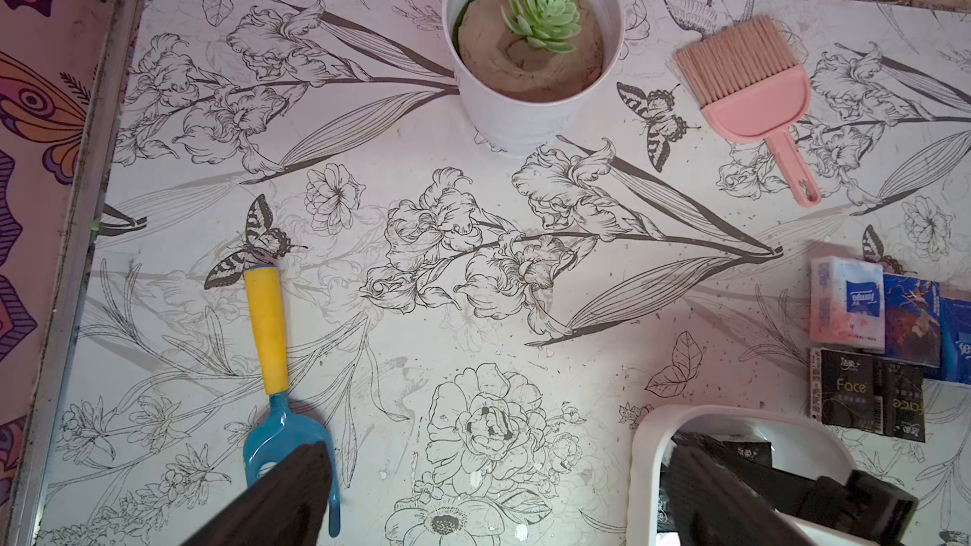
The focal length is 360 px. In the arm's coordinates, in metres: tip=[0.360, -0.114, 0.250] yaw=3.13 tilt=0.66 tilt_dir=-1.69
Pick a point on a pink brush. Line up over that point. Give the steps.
Pink brush: at (751, 96)
Going straight down, the gripper lands at: (482, 372)
Offset right in the picture ≈ 0.281 m
Offset up in the picture ≈ 0.262 m
Picture right, in the arm's axes = (cos(yaw), sin(yaw)) = (cos(3.13), sin(3.13)) = (-1.000, 0.012)
Picture up, in the arm's axes = (-sin(yaw), cos(yaw)) = (-0.012, -1.000)
Move = offset right * picture right + offset up * picture up = 0.281 * (-1.000, 0.012) + 0.262 * (-0.012, -1.000) = (-0.284, -0.259) m
Goal = tip + move = (0.360, -0.114) + (-0.284, -0.259) = (0.076, -0.373) m
Length of the move = sqrt((-0.284)^2 + (-0.259)^2) = 0.384 m
Lined up already (within 0.02 m)? 0.384 >= 0.02, so no
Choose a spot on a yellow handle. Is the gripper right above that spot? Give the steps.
Yellow handle: at (268, 336)
Going straight down, the gripper lands at: (482, 372)
Offset right in the picture ≈ -0.181 m
Offset up in the picture ≈ 0.031 m
Picture right, in the arm's axes = (cos(yaw), sin(yaw)) = (cos(3.13), sin(3.13)) = (-1.000, 0.012)
Picture up, in the arm's axes = (-sin(yaw), cos(yaw)) = (-0.012, -1.000)
Move = offset right * picture right + offset up * picture up = -0.181 * (-1.000, 0.012) + 0.031 * (-0.012, -1.000) = (0.181, -0.033) m
Goal = tip + move = (0.360, -0.114) + (0.181, -0.033) = (0.541, -0.147) m
Length of the move = sqrt(0.181^2 + (-0.033)^2) = 0.184 m
Lined up (within 0.02 m)? 0.184 >= 0.02, so no
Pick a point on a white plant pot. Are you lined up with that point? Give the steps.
White plant pot: at (531, 45)
Going straight down, the gripper lands at: (482, 372)
Offset right in the picture ≈ 0.030 m
Offset up in the picture ≈ 0.224 m
Picture right, in the arm's axes = (cos(yaw), sin(yaw)) = (cos(3.13), sin(3.13)) = (-1.000, 0.012)
Picture up, in the arm's axes = (-sin(yaw), cos(yaw)) = (-0.012, -1.000)
Move = offset right * picture right + offset up * picture up = 0.030 * (-1.000, 0.012) + 0.224 * (-0.012, -1.000) = (-0.033, -0.224) m
Goal = tip + move = (0.360, -0.114) + (-0.033, -0.224) = (0.327, -0.338) m
Length of the move = sqrt((-0.033)^2 + (-0.224)^2) = 0.226 m
Lined up (within 0.02 m)? 0.226 >= 0.02, so no
